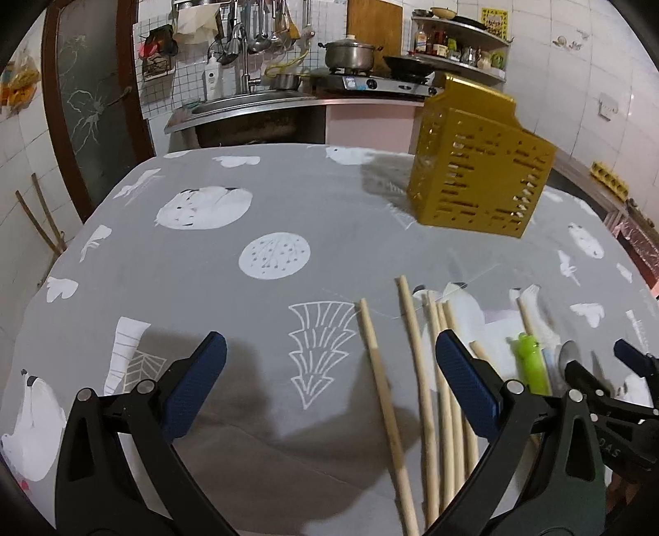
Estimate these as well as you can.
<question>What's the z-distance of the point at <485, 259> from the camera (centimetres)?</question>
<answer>22.7 centimetres</answer>
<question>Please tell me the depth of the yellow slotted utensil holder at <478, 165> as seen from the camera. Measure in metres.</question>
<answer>0.210 metres</answer>
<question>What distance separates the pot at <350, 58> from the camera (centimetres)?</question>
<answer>91.6 centimetres</answer>
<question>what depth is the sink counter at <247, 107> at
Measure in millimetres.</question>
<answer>737 millimetres</answer>
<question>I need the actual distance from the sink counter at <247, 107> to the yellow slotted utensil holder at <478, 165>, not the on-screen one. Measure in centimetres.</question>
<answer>81.3 centimetres</answer>
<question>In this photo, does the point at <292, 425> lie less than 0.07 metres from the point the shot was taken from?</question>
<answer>no</answer>
